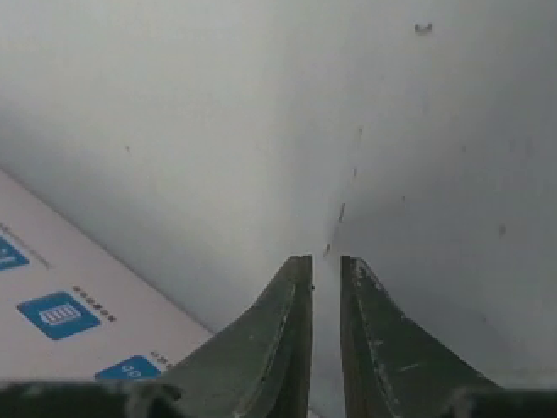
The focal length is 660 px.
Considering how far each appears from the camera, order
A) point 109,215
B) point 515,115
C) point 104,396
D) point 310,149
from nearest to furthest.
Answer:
1. point 104,396
2. point 515,115
3. point 310,149
4. point 109,215

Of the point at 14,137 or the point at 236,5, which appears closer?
the point at 236,5

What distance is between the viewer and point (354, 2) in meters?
0.150

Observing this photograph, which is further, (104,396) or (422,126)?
(422,126)

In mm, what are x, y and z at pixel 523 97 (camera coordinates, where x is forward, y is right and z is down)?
(132, 52, -23)

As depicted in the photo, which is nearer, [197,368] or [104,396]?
[104,396]

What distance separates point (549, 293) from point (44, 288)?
5.08 inches

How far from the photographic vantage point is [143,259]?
0.195m

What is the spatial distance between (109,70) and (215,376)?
138 mm

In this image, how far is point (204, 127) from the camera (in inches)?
7.01

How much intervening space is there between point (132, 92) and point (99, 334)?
6.9cm

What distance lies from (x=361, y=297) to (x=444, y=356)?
2.8 cm

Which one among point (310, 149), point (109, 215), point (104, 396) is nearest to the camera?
point (104, 396)

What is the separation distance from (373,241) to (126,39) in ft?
0.312

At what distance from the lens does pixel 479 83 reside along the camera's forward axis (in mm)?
136

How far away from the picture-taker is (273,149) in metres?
0.167

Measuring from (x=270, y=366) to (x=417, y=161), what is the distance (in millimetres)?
77

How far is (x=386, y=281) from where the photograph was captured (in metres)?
0.153

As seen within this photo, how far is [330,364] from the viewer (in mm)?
162

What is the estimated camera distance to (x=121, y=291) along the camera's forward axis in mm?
188

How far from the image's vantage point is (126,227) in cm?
19.7

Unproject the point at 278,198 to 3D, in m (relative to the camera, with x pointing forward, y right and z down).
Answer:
(0.167, 0.001, -0.002)

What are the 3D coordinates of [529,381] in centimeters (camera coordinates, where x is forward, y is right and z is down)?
(13.7, 5.5, 3.8)
